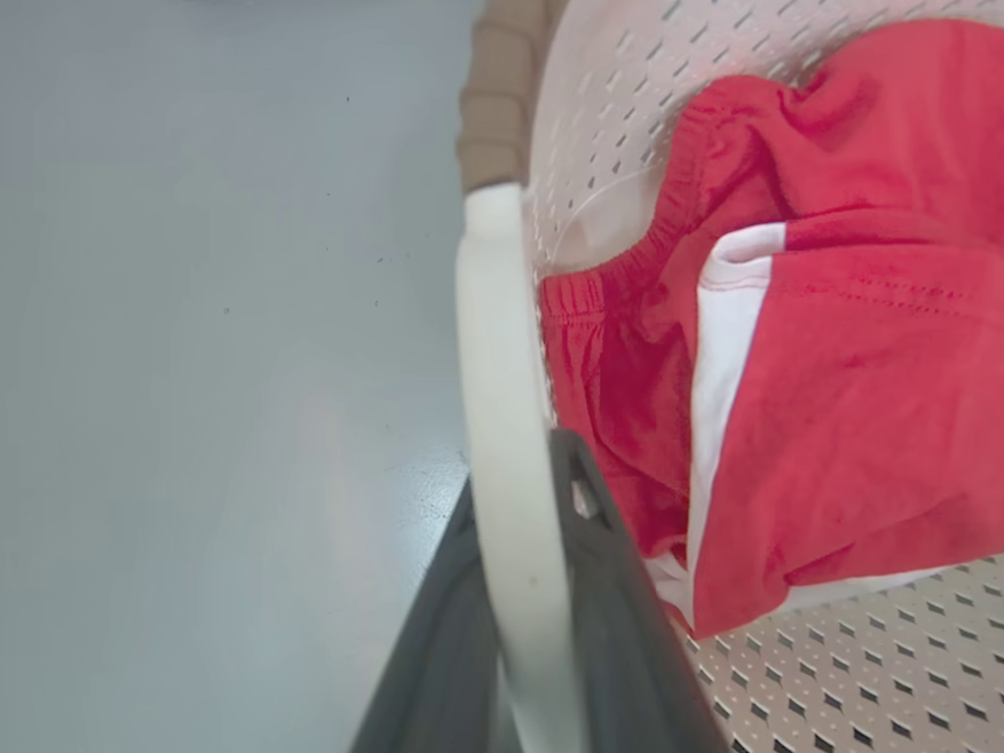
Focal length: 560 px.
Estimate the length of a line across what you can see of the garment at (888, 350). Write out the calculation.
Real size: about 15.5 cm
Endpoints: (824, 64), (937, 566)
Size in pixels = sqrt((937 - 824)^2 + (566 - 64)^2) = 515 px
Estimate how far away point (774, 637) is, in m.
0.19
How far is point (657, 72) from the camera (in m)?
0.15
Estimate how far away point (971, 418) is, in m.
0.14
